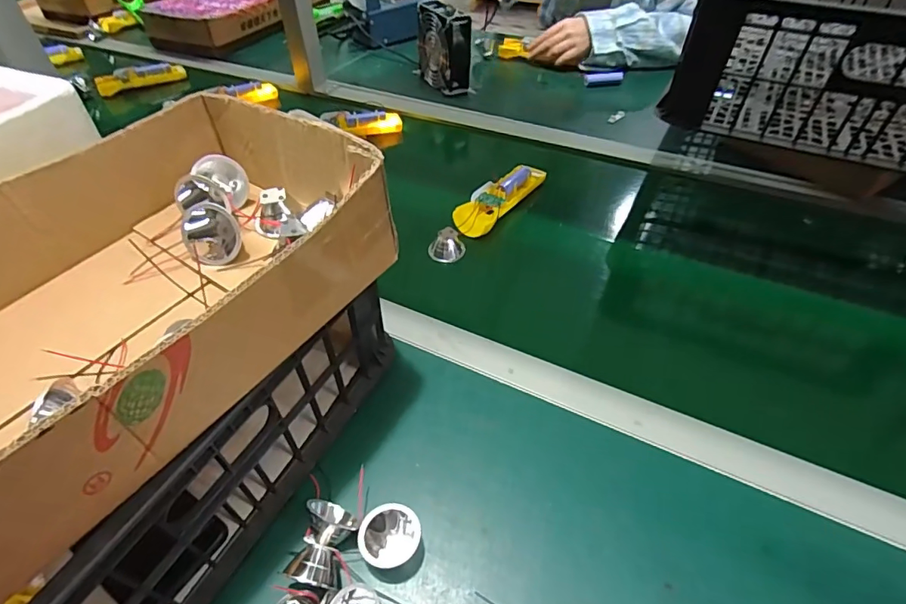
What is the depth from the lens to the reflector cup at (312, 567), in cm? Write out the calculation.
Edges: (284, 569), (339, 569)
Physical size parallel to the image plane ≈ 3.9 cm
Apparent size = 339 - 284 = 55 px
Focal length ≈ 490 px
Depth = focal length × physical size / apparent size = 490 × 3.9 / 55 = 34.7 cm
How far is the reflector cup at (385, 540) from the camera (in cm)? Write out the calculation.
Edges: (390, 502), (390, 570)
Physical size parallel to the image plane ≈ 5.0 cm
Apparent size = 570 - 502 = 68 px
Depth = focal length × physical size / apparent size = 490 × 5.0 / 68 = 36.0 cm
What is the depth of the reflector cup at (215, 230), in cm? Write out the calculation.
Edges: (211, 202), (211, 266)
Physical size parallel to the image plane ≈ 4.9 cm
Apparent size = 266 - 202 = 64 px
Depth = focal length × physical size / apparent size = 490 × 4.9 / 64 = 37.5 cm
